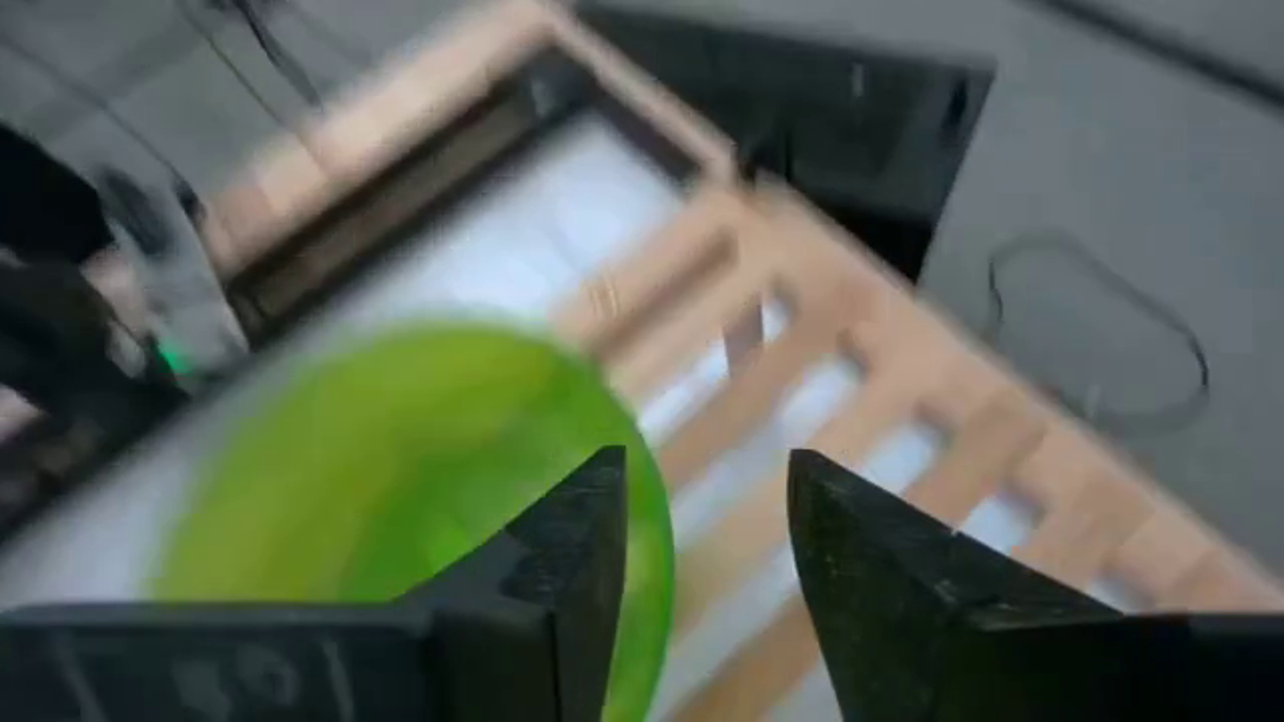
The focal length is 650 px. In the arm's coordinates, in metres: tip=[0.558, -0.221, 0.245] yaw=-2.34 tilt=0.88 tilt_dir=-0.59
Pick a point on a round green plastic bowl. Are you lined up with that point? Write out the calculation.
Round green plastic bowl: at (402, 482)
Going straight down, the gripper lands at: (752, 568)
Error right in the image: about -0.073 m
Error up in the image: about 0.011 m
Image right, in the arm's axes = (cos(yaw), sin(yaw)) = (cos(-2.34), sin(-2.34)) = (-0.696, -0.718)
Image up, in the arm's axes = (-sin(yaw), cos(yaw)) = (0.718, -0.696)
Move = error right * image right + error up * image up = -0.073 * (-0.696, -0.718) + 0.011 * (0.718, -0.696) = (0.059, 0.045) m
Goal = tip + move = (0.558, -0.221) + (0.059, 0.045) = (0.617, -0.176) m
Distance to move = sqrt(0.059^2 + 0.045^2) = 0.074 m
Lined up (within 0.02 m)? 0.074 >= 0.02, so no
